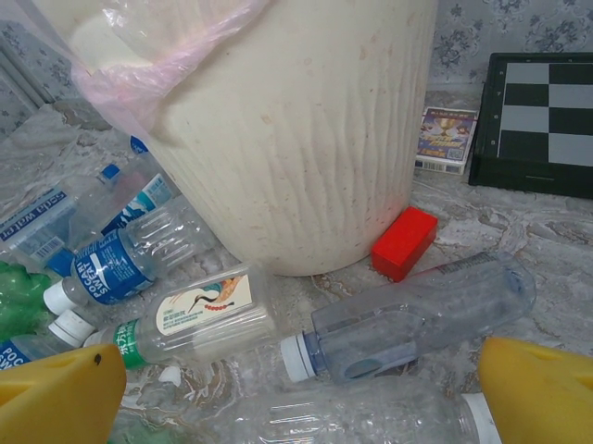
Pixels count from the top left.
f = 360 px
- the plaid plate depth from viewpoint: plaid plate not visible
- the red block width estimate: 3.9 cm
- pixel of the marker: not found
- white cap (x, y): x=296, y=359
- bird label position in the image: x=198, y=320
